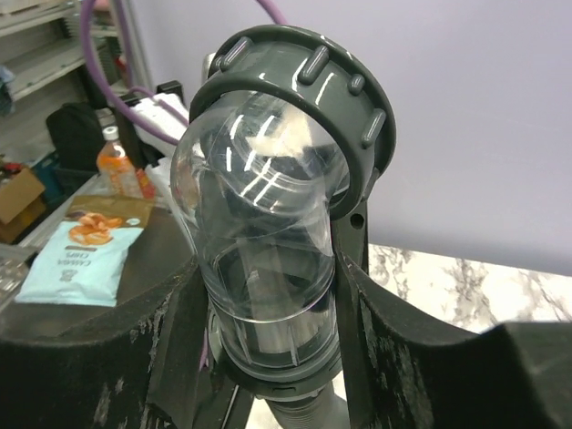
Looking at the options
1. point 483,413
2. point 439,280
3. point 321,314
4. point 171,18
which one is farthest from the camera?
point 439,280

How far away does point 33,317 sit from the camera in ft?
2.193

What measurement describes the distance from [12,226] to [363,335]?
2.249 m

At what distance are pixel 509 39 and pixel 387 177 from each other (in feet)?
0.965

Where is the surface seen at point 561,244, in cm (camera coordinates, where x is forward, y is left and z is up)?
(71.7, -56.1, -6.1)

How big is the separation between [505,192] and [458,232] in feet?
0.414

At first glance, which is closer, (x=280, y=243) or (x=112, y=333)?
(x=112, y=333)

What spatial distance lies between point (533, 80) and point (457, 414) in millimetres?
659

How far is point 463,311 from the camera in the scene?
66.6cm

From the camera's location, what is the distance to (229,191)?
9.6cm

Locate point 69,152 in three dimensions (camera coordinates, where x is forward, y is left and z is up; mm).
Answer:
(2075, 1263, 362)

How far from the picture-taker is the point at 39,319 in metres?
0.664

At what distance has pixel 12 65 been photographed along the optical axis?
2150 millimetres

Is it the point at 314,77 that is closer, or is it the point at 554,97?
the point at 314,77

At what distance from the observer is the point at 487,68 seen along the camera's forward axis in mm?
548

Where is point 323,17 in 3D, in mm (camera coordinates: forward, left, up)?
(563, -60, 312)

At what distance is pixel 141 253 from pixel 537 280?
0.830 metres

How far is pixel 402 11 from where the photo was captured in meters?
0.531

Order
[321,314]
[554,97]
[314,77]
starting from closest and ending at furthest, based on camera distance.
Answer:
[314,77] < [321,314] < [554,97]

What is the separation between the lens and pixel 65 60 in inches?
91.27

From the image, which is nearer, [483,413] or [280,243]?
[483,413]

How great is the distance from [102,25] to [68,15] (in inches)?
12.62

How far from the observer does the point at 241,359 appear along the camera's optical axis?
0.486ft
